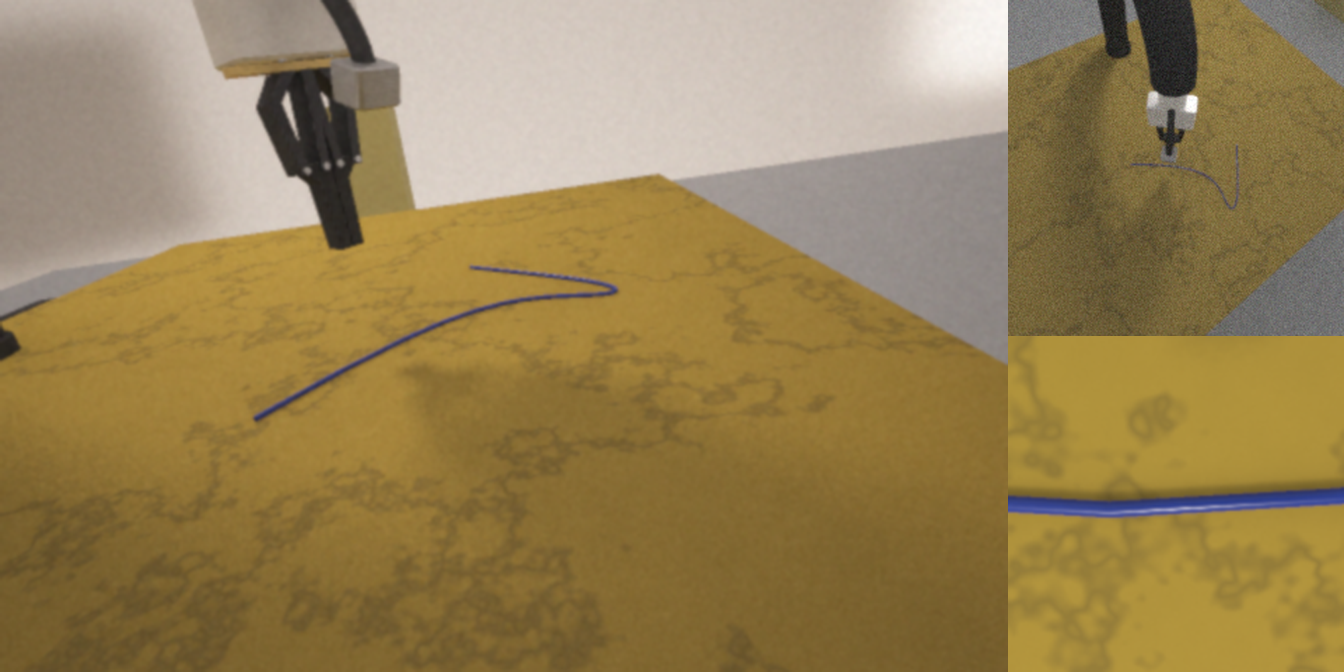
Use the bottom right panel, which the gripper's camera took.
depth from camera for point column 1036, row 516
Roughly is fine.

around 19cm

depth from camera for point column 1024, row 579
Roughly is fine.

around 19cm

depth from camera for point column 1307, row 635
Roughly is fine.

around 20cm

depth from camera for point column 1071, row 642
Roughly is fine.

around 20cm

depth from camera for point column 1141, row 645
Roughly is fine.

around 20cm

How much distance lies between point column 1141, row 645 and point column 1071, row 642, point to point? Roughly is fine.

around 2cm

